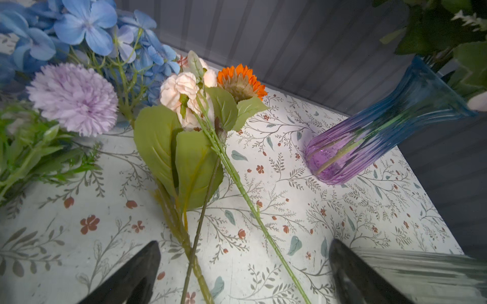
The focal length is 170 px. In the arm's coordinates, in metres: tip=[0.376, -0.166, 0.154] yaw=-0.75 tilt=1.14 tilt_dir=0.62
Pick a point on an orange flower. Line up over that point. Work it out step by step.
Orange flower: pixel (237, 79)
Going straight down, the gripper lands at: (200, 267)
Offset right in the picture ≈ 0.022 m
Offset up in the picture ≈ 0.267 m
Picture right, in the arm's axes = (cos(yaw), sin(yaw)) = (cos(-0.75), sin(-0.75)) = (0.732, -0.682)
Picture up, in the arm's axes = (-sin(yaw), cos(yaw)) = (0.682, 0.732)
Move = offset right * picture right + offset up * picture up = 0.022 * (0.732, -0.682) + 0.267 * (0.682, 0.732) = (0.198, 0.180) m
New position = tip + move = (0.376, -0.166) + (0.198, 0.180) = (0.574, 0.014) m
Distance to move = sqrt(0.198^2 + 0.180^2) = 0.268 m
Lined up before the move (within 0.02 m)? 0.268 >= 0.02, so no
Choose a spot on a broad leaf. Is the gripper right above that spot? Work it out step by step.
Broad leaf: pixel (158, 126)
Going straight down, the gripper lands at: (200, 267)
Offset right in the picture ≈ -0.074 m
Offset up in the picture ≈ 0.131 m
Picture right, in the arm's axes = (cos(yaw), sin(yaw)) = (cos(-0.75), sin(-0.75)) = (0.732, -0.682)
Picture up, in the arm's axes = (-sin(yaw), cos(yaw)) = (0.682, 0.732)
Move = offset right * picture right + offset up * picture up = -0.074 * (0.732, -0.682) + 0.131 * (0.682, 0.732) = (0.035, 0.146) m
New position = tip + move = (0.376, -0.166) + (0.035, 0.146) = (0.411, -0.020) m
Distance to move = sqrt(0.035^2 + 0.146^2) = 0.150 m
Lined up (within 0.02 m)? 0.150 >= 0.02, so no
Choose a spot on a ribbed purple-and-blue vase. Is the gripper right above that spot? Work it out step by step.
Ribbed purple-and-blue vase: pixel (423, 102)
Going straight down, the gripper lands at: (200, 267)
Offset right in the picture ≈ 0.229 m
Offset up in the picture ≈ 0.160 m
Picture right, in the arm's axes = (cos(yaw), sin(yaw)) = (cos(-0.75), sin(-0.75)) = (0.732, -0.682)
Picture up, in the arm's axes = (-sin(yaw), cos(yaw)) = (0.682, 0.732)
Move = offset right * picture right + offset up * picture up = 0.229 * (0.732, -0.682) + 0.160 * (0.682, 0.732) = (0.277, -0.039) m
New position = tip + move = (0.376, -0.166) + (0.277, -0.039) = (0.653, -0.205) m
Distance to move = sqrt(0.277^2 + (-0.039)^2) = 0.280 m
Lined up (within 0.02 m)? 0.280 >= 0.02, so no
